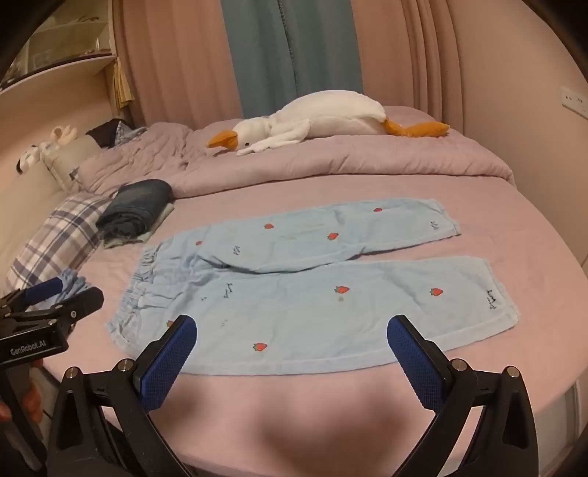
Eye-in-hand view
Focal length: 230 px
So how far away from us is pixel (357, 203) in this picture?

18.0 in

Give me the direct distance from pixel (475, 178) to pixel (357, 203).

16.6 in

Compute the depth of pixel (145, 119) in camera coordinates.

40.4 in

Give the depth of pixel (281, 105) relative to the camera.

42.0 in

